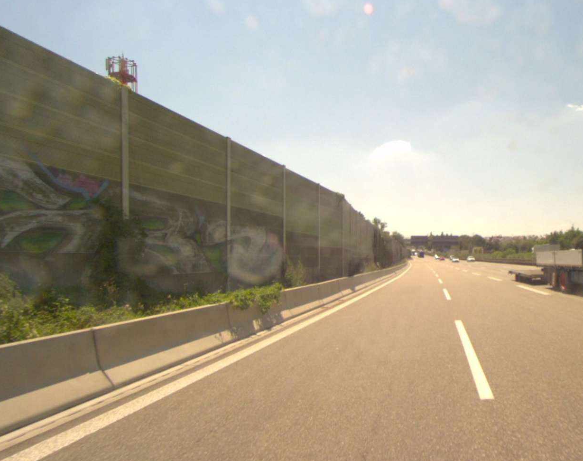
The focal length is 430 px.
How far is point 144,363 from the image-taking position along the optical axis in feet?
23.4

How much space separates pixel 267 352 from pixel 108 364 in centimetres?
280

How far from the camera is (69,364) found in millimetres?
5996

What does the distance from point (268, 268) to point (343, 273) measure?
9648mm

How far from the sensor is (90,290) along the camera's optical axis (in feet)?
31.7

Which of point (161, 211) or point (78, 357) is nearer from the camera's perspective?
point (78, 357)

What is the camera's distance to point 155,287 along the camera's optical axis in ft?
37.3

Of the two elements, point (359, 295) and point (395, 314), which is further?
point (359, 295)

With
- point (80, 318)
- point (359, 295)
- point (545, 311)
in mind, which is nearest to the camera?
point (80, 318)

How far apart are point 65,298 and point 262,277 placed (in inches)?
305

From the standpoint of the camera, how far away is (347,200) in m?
27.2

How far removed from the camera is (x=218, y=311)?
30.8ft

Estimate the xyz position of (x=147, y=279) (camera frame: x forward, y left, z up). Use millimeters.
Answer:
(11160, 3043, -1177)

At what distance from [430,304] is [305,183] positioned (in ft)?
26.3

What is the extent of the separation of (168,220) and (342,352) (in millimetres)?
5949

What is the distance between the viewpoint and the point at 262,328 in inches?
428

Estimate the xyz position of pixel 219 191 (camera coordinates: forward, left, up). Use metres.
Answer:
(13.90, 1.83, 1.10)

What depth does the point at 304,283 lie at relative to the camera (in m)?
18.4

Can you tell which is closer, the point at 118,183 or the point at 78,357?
the point at 78,357

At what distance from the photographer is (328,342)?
29.8 feet

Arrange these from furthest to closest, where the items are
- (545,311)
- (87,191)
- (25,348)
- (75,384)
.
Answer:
(545,311)
(87,191)
(25,348)
(75,384)

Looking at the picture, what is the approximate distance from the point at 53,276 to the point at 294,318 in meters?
5.91

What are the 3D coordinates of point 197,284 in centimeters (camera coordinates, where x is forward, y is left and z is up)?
(1280, 229, -149)
